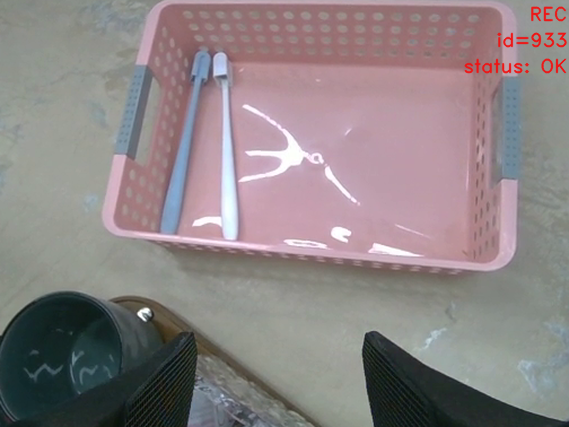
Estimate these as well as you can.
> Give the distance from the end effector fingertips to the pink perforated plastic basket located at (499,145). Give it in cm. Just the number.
26.6
